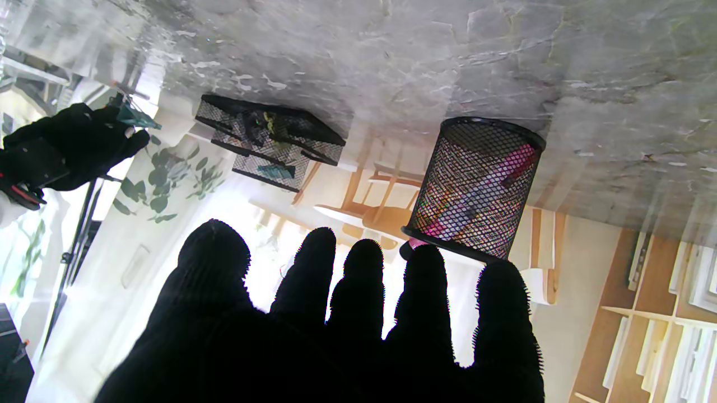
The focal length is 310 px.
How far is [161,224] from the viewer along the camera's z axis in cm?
100.5

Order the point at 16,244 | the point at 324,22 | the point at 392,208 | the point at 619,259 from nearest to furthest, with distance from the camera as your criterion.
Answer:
the point at 324,22 → the point at 619,259 → the point at 392,208 → the point at 16,244

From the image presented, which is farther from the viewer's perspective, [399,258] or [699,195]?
[399,258]

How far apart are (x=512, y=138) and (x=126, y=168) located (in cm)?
128.1

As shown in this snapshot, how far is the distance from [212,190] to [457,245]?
902 mm

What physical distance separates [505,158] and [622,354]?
1.084ft

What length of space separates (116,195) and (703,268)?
4.770 feet

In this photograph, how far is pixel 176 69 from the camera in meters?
0.368

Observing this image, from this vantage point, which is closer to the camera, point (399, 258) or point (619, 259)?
point (619, 259)

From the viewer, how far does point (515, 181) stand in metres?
0.230

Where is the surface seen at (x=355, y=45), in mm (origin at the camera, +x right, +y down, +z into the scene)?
(3, -94, 179)

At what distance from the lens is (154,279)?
919 mm

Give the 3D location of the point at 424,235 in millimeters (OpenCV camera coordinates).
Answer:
(57, 23, 238)

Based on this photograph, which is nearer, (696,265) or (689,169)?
(689,169)

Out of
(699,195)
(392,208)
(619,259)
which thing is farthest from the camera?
(392,208)

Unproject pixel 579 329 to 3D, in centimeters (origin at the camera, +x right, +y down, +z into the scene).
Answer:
(29.6, 16.0, 39.1)

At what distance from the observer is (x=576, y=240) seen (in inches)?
17.04

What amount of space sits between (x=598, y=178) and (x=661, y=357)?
25.7 centimetres

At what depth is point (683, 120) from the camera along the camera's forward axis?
0.480ft

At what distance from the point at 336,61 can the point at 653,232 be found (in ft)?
1.451

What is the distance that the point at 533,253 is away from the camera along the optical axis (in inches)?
17.86

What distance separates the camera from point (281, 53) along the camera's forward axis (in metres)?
0.225

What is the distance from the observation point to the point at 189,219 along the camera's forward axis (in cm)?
96.3
